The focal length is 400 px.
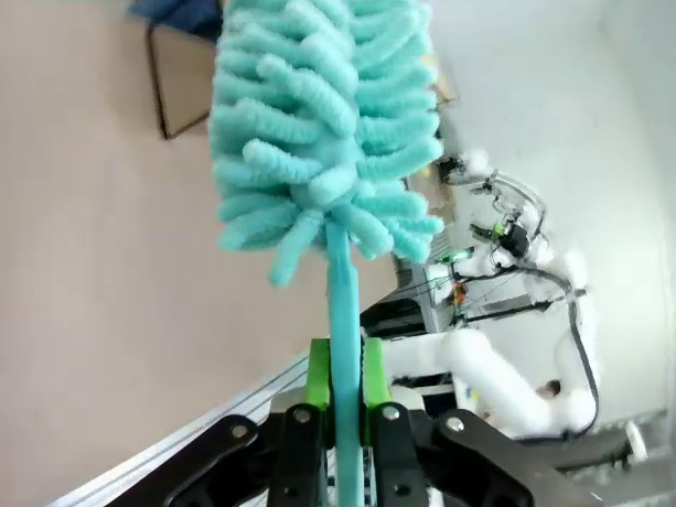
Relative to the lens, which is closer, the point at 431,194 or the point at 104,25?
the point at 104,25

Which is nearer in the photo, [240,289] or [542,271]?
[240,289]

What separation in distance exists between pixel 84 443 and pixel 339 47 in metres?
0.419

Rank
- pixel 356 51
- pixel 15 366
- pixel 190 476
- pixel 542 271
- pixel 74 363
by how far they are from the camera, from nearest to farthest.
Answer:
pixel 190 476
pixel 356 51
pixel 15 366
pixel 74 363
pixel 542 271

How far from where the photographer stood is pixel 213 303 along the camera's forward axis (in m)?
0.551

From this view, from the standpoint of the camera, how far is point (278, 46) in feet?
0.378

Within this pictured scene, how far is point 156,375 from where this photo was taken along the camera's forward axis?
0.429m

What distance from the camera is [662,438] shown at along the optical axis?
294.8cm

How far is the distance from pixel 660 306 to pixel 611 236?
3.101 ft

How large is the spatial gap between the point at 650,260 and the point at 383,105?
4414 millimetres

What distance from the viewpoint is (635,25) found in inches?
89.61

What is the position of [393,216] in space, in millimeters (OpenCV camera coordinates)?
(19, -13, 135)

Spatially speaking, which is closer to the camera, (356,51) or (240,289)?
(356,51)

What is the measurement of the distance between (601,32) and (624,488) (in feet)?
14.346

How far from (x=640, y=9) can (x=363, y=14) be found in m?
3.612

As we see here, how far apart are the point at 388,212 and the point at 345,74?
0.048m

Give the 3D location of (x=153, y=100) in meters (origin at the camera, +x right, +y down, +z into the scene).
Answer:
(-0.275, -0.231, 0.524)

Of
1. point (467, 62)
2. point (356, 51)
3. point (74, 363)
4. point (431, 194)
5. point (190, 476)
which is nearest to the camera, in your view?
point (190, 476)

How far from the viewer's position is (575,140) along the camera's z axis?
3480 mm

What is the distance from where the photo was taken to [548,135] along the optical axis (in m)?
3.621

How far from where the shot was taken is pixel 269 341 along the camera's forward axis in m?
0.644

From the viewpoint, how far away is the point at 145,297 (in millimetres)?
446

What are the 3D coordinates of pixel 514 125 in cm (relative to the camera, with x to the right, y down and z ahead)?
(185.7, -137.2, 378.5)
